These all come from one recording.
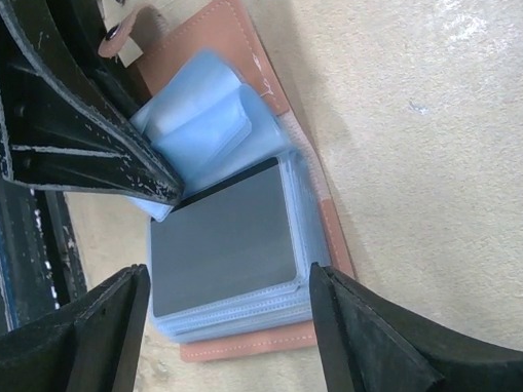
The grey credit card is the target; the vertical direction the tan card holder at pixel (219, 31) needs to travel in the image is down.
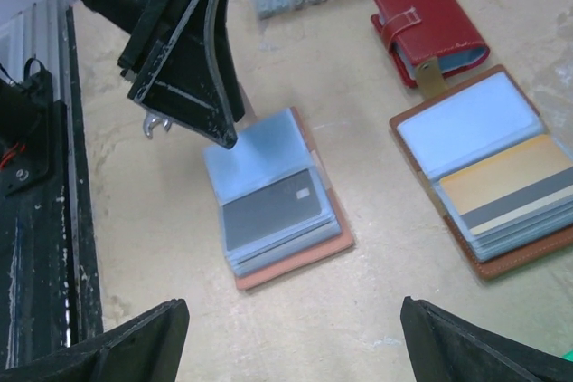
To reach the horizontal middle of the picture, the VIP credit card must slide left.
